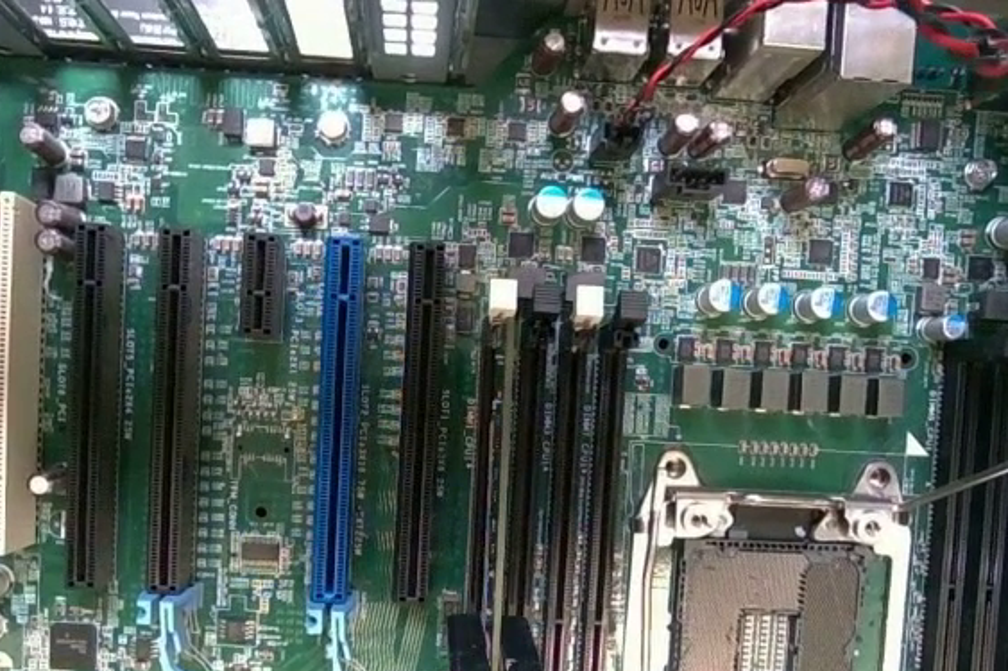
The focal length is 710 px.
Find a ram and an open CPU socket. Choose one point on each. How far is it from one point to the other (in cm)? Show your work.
Ram: at (495, 535), depth ≈ 18.3 cm
Open CPU socket: at (767, 618), depth ≈ 18.7 cm
Difference across the image ≈ 7.7 cm
Depth difference = 18.7 − 18.3 = 0.4 cm
Distance = √(difference across the image² + depth difference²) = √(7.7² + 0.4²) = 7.7 cm
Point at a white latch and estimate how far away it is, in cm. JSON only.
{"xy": [502, 297], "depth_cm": 16.4}
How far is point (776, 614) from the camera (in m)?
0.19
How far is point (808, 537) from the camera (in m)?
0.19
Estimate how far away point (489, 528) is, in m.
0.18
